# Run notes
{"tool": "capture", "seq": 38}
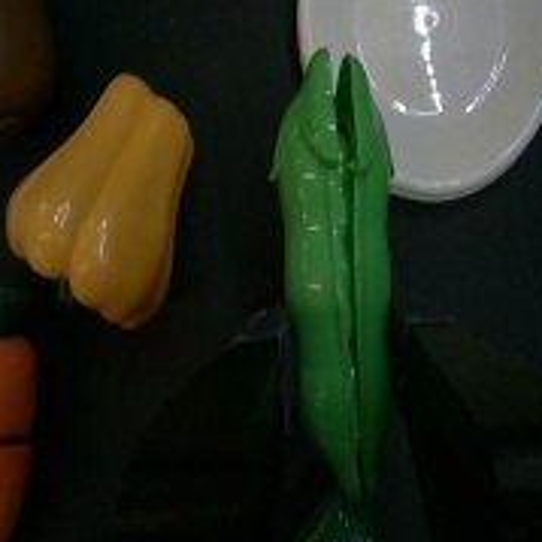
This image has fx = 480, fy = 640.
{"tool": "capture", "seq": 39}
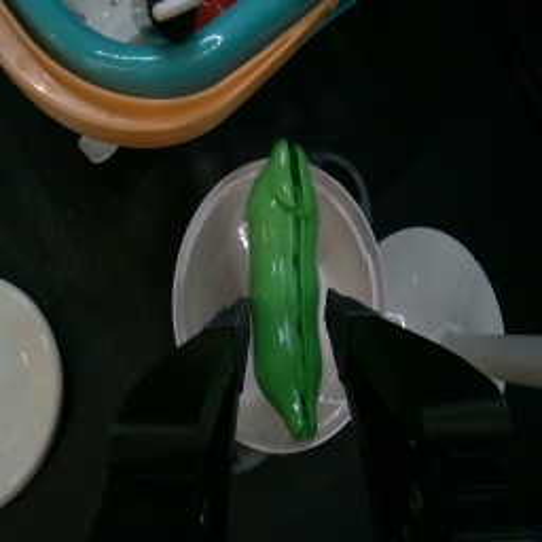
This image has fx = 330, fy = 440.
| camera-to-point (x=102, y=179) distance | 21.0 cm. |
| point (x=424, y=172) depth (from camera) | 25.0 cm. |
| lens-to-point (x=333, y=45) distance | 24.7 cm. |
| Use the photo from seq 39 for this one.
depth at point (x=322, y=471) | 21.8 cm. |
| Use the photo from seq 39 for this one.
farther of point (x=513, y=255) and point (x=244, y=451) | Point (x=513, y=255). |
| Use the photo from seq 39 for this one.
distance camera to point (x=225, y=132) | 22.6 cm. |
